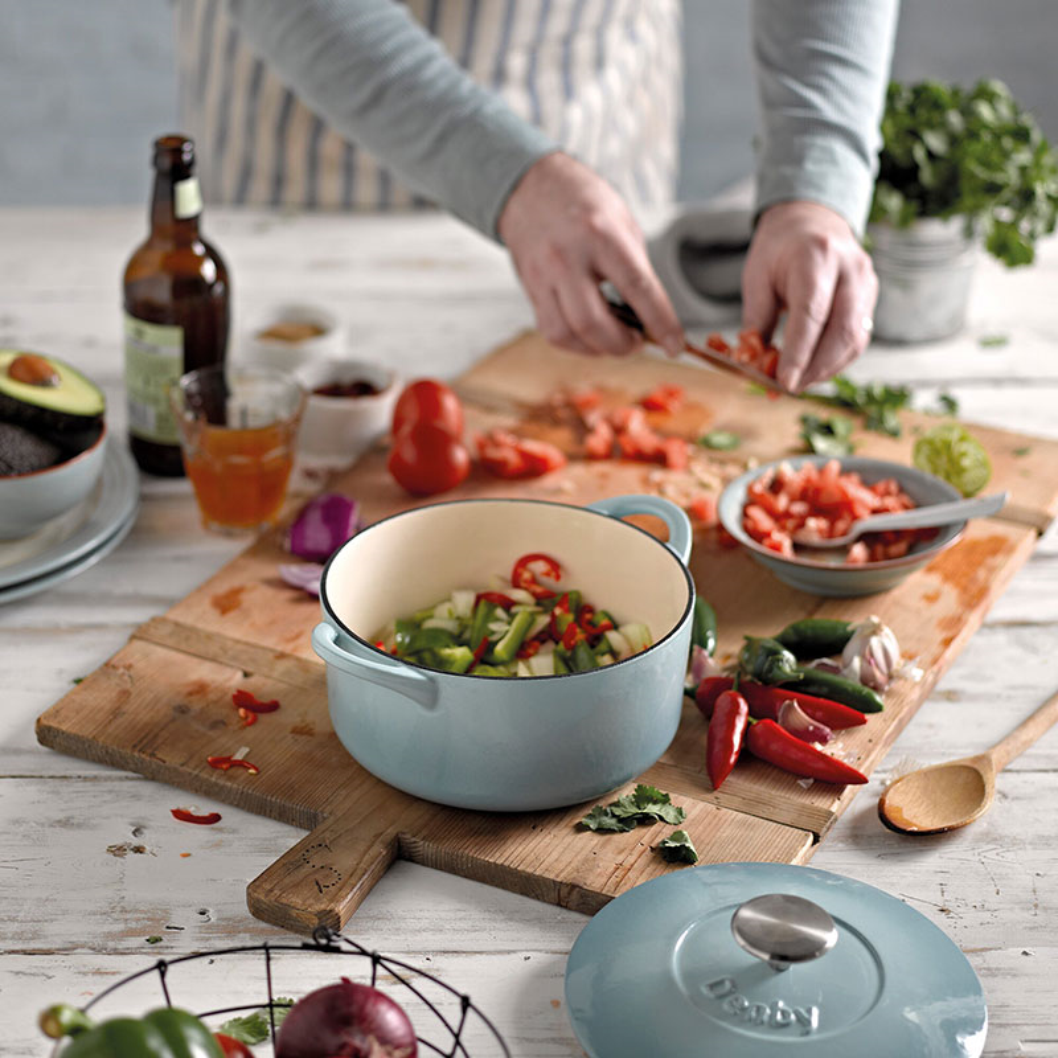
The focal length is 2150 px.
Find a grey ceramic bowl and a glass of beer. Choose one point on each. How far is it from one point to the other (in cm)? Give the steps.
Grey ceramic bowl: at (831, 571), depth ≈ 136.1 cm
Glass of beer: at (238, 442), depth ≈ 143.1 cm
Gap in the image plane ≈ 39.3 cm
Depth gap = 143.1 − 136.1 = 7.0 cm
Straight-line distance = √(gap in the image plane² + depth gap²) = √(39.3² + 7.0²) = 39.9 cm
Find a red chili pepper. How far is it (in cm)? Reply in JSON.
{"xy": [775, 701], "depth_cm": 125.2}
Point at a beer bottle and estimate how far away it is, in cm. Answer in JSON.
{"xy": [169, 307], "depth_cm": 147.0}
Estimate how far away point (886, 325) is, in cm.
179.6
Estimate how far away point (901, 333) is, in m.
1.794
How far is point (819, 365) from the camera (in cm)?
148.3
